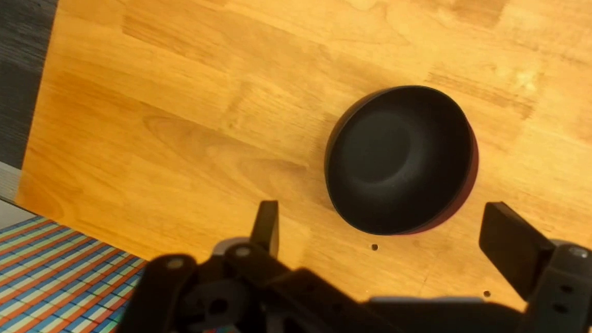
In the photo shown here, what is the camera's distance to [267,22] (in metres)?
0.486

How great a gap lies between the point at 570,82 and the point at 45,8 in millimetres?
1529

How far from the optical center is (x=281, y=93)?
1.631 ft

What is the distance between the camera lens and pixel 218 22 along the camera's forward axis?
49.6 centimetres

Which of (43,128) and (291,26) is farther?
(43,128)

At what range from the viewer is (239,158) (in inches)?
20.47

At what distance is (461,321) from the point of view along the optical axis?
3.40 inches

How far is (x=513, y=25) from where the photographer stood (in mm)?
440

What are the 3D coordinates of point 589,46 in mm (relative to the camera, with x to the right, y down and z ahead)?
(341, -140, 430)

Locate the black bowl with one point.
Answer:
[390, 156]

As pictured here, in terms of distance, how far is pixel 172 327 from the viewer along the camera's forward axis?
8.6 cm

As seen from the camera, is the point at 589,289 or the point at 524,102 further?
the point at 524,102

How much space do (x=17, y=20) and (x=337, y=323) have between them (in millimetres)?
1680

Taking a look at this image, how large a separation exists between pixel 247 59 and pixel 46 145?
325 mm

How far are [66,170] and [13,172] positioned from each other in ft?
3.705

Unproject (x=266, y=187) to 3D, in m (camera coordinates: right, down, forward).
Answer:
(-0.040, 0.029, 0.520)

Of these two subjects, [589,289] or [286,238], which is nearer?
[589,289]

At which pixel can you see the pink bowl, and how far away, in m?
(465, 190), 0.426 m

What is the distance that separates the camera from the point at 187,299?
3.92 inches
